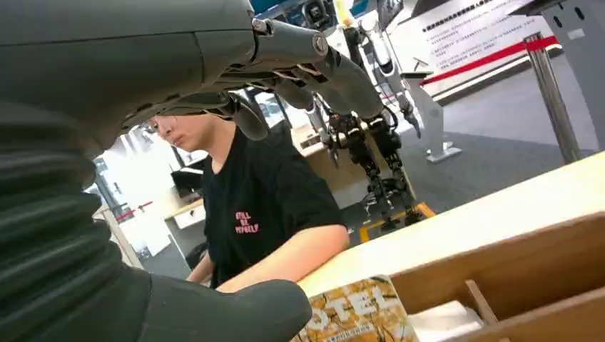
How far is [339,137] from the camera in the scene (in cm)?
209.8

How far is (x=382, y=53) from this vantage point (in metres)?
1.818

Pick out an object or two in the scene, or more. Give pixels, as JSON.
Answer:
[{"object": "patterned card", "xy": [356, 314]}]

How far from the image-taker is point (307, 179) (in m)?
0.620
